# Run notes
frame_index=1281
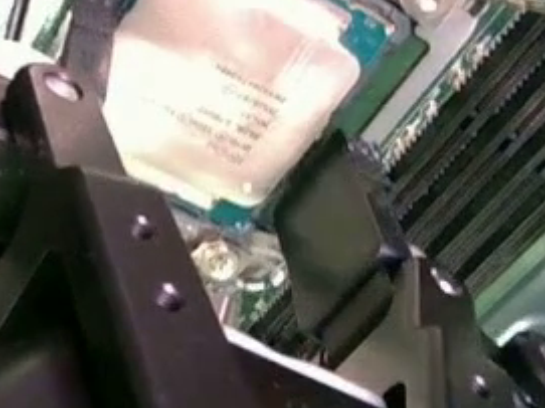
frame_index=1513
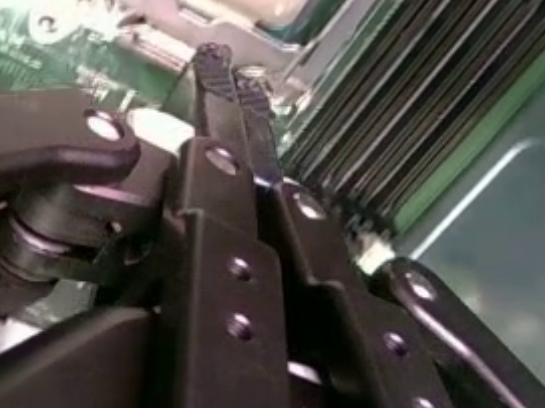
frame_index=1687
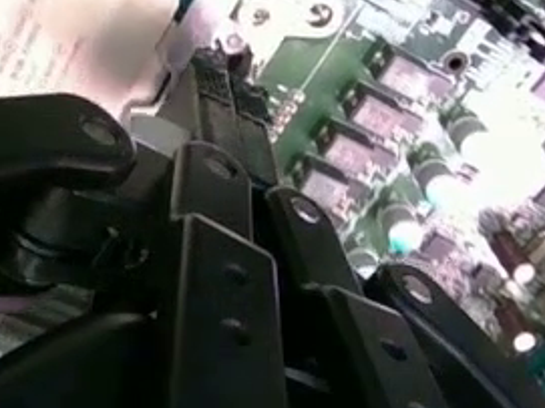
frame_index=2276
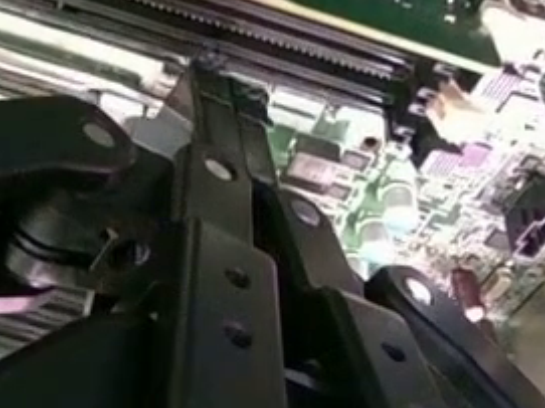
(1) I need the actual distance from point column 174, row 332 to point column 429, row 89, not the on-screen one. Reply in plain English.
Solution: That's roughly 0.090 m.
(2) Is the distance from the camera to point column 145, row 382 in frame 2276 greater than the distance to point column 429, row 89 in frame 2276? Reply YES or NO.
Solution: NO
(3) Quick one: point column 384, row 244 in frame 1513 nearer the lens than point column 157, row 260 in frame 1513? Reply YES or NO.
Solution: NO
